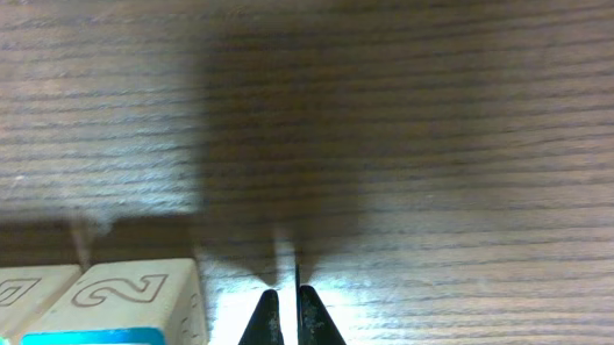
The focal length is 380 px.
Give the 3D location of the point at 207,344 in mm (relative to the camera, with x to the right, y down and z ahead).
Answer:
(-29, 50, 106)

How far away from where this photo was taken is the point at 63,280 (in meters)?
0.09

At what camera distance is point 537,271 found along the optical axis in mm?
107

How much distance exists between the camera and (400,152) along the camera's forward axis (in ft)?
0.32

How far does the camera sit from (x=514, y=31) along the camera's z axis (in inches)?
3.61

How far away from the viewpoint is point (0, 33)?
0.277 ft

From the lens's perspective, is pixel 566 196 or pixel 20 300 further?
pixel 566 196

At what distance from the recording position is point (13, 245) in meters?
0.10

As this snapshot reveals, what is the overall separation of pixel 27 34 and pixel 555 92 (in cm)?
12.7

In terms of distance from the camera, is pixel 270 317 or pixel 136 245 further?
pixel 136 245

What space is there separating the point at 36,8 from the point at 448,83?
9.9 centimetres

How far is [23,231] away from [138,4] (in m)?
0.07

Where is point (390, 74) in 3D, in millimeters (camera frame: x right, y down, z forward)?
(20, -23, 92)

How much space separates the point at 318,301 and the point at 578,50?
0.276ft

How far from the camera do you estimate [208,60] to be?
8.9 centimetres

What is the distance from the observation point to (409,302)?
107mm

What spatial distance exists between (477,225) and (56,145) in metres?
0.11

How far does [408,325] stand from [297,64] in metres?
0.08

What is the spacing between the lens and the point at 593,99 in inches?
3.80

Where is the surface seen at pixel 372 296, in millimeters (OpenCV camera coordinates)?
(18, 35, 106)
